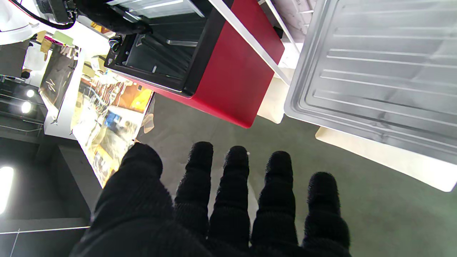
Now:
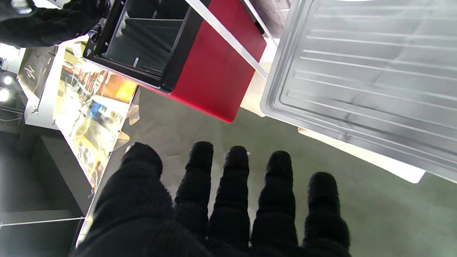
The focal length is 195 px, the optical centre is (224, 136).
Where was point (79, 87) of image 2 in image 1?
[96, 98]
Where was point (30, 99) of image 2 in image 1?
[50, 111]
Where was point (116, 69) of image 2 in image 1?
[136, 75]
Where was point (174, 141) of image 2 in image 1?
[188, 149]
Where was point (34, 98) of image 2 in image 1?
[53, 109]
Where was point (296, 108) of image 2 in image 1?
[323, 109]
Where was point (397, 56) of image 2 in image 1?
[436, 51]
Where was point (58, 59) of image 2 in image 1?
[77, 73]
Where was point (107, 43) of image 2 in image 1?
[127, 52]
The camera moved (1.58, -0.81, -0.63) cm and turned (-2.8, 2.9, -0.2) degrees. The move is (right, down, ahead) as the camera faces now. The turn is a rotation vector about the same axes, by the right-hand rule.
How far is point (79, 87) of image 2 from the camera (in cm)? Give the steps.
Match in image 1: (96, 98)
Lens distortion: small
With the camera's turn undone = (96, 98) rotated by (2.8, -2.9, 0.2) degrees = (80, 86)
Shift in x = 80 − 79 = 1 px, too small to triangulate
Estimated depth ≈ 217.6 cm
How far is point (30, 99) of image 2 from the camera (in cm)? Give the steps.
Match in image 1: (50, 111)
Lens distortion: small
With the camera's turn undone = (50, 111) rotated by (2.8, -2.9, 0.2) degrees = (30, 99)
Shift in x = 30 − 30 = 0 px, too small to triangulate
Estimated depth ≈ 297.9 cm
